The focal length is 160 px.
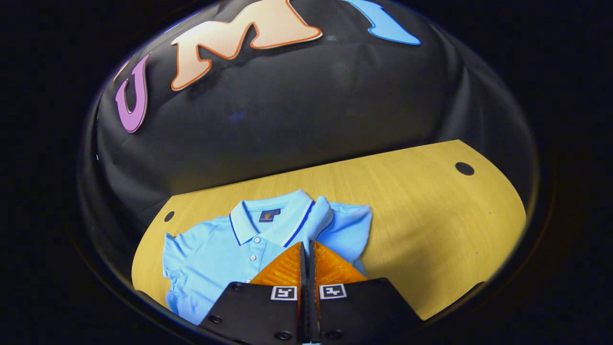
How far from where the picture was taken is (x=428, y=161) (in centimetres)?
27.7

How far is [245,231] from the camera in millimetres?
238

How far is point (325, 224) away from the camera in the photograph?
0.177 m

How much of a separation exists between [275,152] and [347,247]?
0.270 m

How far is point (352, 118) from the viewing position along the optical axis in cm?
30.1

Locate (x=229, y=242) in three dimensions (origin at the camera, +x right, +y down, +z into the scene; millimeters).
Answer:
(-140, 135, 228)

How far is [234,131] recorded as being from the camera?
30.0 cm

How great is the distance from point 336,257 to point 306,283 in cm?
4.5

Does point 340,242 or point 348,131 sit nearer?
point 340,242

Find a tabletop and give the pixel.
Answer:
(168, 216)

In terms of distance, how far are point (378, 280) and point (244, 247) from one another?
219 millimetres

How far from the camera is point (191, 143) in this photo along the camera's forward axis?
29.8 centimetres

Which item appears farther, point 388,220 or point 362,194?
point 362,194

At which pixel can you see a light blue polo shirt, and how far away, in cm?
(224,249), 21.4 cm

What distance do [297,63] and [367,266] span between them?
0.389 meters

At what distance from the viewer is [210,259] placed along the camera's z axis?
19.6 centimetres

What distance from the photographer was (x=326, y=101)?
27.4 centimetres

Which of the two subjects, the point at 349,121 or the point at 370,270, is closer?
the point at 370,270

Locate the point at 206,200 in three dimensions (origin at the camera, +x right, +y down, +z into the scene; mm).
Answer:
(-289, 77, 368)

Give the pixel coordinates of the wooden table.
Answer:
(430, 230)
